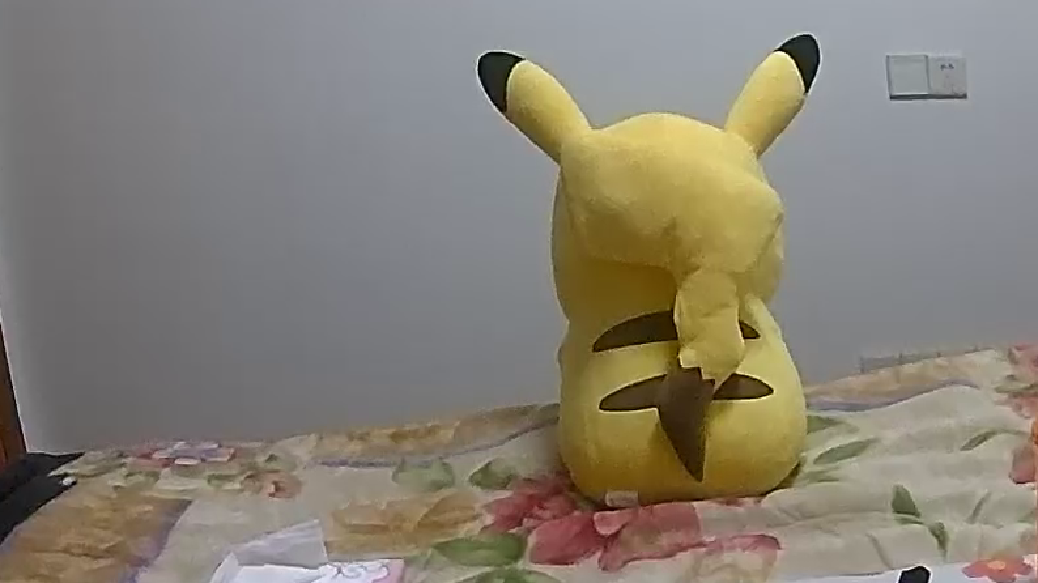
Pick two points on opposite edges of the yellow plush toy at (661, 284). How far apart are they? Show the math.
Physical size ~ 35.7 cm
Edges: (652, 114), (673, 498)
Apparent size = sqrt((673 - 652)**2 + (498 - 114)**2) = 385 px
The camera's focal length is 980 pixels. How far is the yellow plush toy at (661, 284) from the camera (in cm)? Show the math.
Depth = focal length * physical size / apparent size = 980 * 35.7 / 385 = 90.9 cm
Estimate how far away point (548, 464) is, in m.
1.02
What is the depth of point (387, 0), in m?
1.71
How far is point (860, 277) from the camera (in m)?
1.94
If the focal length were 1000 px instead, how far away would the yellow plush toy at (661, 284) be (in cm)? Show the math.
Depth = focal length * physical size / apparent size = 1000 * 35.7 / 385 = 92.7 cm
